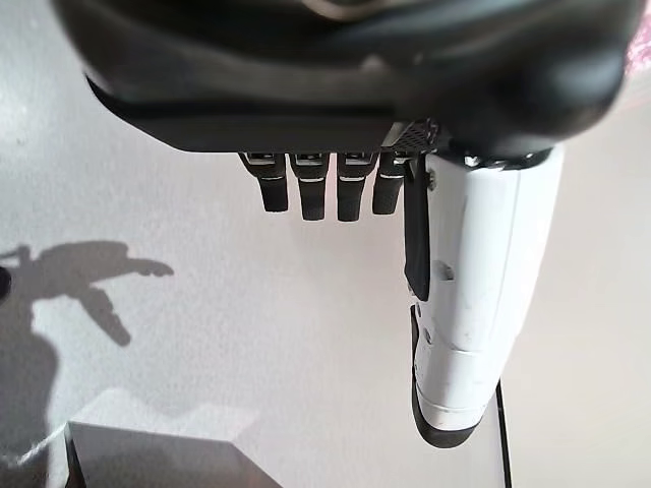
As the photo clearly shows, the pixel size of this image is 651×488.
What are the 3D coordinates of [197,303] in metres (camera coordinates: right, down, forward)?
(-0.267, 0.123, 0.641)

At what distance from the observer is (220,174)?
2.469 ft

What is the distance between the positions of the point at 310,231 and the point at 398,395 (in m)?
0.576

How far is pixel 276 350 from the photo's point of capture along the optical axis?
29.43 inches

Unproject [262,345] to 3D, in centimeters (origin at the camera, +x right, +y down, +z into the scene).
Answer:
(-15.9, 23.1, 72.5)

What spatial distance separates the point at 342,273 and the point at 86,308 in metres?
0.626

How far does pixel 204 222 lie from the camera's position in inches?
27.31

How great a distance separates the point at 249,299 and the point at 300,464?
1.211 ft

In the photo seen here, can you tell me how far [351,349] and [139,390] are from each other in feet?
1.758

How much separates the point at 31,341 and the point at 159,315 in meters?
0.170

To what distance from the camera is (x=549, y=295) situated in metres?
1.410

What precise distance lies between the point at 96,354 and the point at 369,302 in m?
0.720

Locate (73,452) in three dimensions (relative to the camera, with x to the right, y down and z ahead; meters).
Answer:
(-0.364, 0.296, 0.457)

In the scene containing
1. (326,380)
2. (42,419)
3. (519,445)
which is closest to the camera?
(42,419)

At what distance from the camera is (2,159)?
47.5 centimetres

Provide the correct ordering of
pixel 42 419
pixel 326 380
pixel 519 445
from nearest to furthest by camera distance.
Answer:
pixel 42 419 → pixel 326 380 → pixel 519 445

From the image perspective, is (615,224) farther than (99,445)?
Yes

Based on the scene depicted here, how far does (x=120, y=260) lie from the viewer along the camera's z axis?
558 mm

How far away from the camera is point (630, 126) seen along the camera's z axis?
4.569 feet

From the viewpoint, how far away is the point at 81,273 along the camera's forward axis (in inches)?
20.25

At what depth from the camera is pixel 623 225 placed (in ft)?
4.341

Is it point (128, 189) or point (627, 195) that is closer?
point (128, 189)

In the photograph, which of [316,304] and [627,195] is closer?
[316,304]
